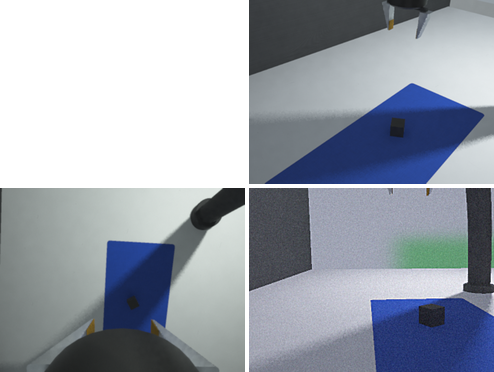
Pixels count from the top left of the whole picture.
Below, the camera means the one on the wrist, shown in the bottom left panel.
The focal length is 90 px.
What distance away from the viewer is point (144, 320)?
0.354 metres

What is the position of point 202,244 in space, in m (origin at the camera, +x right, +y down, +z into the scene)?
(0.280, -0.123, 0.321)

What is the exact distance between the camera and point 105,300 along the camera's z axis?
35.1cm

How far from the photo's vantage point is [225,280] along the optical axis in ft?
1.083

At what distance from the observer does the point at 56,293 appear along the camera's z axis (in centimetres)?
35.5

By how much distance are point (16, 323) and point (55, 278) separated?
25.2 centimetres

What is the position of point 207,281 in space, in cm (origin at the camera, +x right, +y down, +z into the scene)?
(30.7, 0.4, 33.2)

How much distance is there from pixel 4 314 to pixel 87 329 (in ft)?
1.750

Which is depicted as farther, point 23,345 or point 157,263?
point 23,345

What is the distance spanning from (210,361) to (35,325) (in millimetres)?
711

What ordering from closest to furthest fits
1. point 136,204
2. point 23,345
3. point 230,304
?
point 136,204 → point 230,304 → point 23,345

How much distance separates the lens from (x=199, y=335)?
35.3 centimetres

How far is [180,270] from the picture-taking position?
33.2cm

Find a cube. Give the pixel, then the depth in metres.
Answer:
(132, 302), 0.315 metres

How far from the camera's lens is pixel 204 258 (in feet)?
1.067

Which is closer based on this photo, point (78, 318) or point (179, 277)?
point (179, 277)

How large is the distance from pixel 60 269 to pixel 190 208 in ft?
1.667

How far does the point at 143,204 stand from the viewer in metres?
0.315
